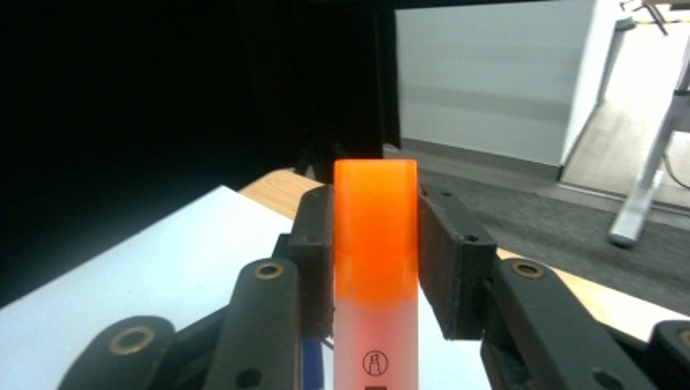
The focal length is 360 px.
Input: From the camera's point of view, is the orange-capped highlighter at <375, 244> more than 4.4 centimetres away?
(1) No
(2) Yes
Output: 2
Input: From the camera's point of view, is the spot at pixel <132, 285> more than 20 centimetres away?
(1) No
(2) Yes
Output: 2
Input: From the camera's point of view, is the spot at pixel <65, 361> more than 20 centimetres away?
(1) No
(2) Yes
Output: 2
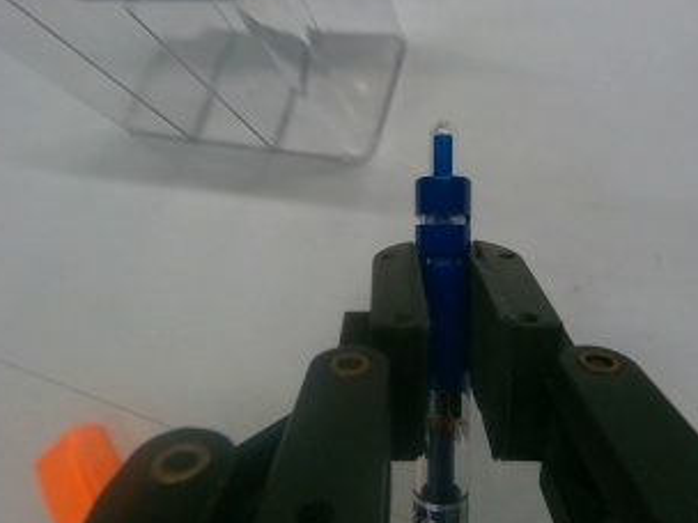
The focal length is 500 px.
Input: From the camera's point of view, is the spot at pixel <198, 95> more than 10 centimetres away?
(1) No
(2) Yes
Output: 2
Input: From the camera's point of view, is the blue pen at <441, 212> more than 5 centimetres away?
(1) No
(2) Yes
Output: 2
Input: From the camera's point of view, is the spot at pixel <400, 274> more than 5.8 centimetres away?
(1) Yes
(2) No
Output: 1
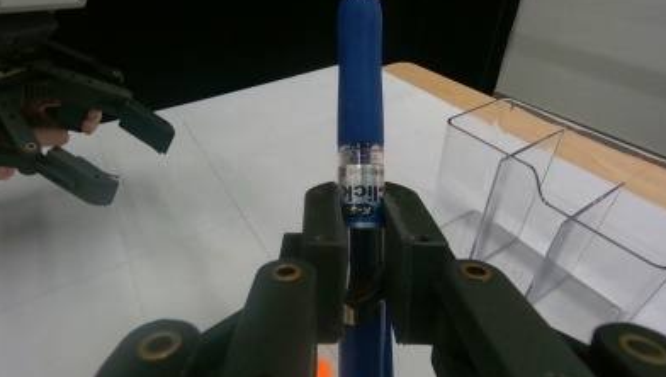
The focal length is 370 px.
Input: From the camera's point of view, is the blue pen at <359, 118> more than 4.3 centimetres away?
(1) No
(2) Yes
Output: 2
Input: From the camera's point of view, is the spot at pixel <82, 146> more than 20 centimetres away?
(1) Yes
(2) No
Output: 1
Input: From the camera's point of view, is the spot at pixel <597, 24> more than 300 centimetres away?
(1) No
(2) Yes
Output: 1
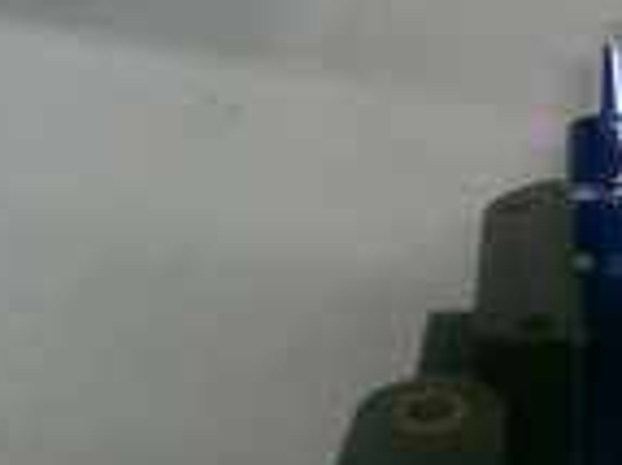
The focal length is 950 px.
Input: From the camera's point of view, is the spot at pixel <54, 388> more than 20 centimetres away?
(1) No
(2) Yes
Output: 1
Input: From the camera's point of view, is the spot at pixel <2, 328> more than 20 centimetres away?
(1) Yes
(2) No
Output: 2
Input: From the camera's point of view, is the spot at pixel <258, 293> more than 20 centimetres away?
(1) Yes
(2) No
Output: 2
